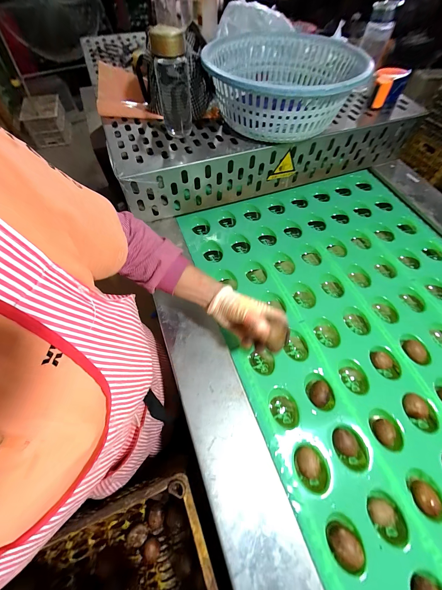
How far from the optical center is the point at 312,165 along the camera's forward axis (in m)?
0.686

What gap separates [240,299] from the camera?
0.384 meters

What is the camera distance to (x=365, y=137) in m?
0.645

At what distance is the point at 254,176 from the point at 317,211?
21.9cm

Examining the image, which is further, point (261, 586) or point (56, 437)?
point (261, 586)

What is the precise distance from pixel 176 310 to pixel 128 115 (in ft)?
1.833

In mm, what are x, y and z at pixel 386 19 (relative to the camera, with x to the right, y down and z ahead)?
(413, -689, 581)

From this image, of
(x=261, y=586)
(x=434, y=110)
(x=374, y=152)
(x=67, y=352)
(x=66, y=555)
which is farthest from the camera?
(x=434, y=110)

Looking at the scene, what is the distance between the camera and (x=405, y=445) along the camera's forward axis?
16.66 inches

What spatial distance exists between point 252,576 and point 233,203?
2.506ft

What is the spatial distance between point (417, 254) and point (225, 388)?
2.037ft

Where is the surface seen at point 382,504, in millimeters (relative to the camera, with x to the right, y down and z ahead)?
(260, 337, 374)

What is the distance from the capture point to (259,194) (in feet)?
2.328

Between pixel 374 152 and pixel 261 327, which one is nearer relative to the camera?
pixel 261 327

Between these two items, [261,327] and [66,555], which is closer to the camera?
[261,327]

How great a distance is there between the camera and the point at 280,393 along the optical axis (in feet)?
1.530

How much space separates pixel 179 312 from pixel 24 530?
14.57 inches

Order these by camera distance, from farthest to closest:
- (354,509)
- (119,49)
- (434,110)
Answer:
(434,110), (119,49), (354,509)

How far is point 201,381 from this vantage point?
44.5 centimetres

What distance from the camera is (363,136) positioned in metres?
0.641

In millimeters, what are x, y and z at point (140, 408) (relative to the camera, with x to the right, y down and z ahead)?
(-137, 195, 398)

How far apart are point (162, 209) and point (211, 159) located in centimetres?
17.7

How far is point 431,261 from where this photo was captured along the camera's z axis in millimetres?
615
